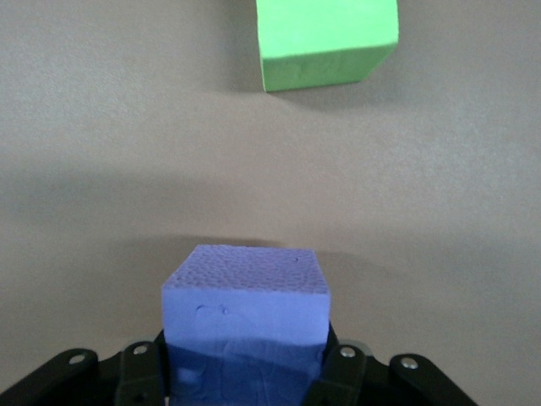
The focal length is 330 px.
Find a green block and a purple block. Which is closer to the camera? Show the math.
Green block: at (316, 42), depth ≈ 13.3 cm
Purple block: at (247, 309), depth ≈ 11.0 cm
Compare the depths: 11.0 < 13.3
Closer to the camera: purple block
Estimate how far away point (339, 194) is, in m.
0.199
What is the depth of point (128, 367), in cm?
10.2
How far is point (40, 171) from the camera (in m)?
0.197
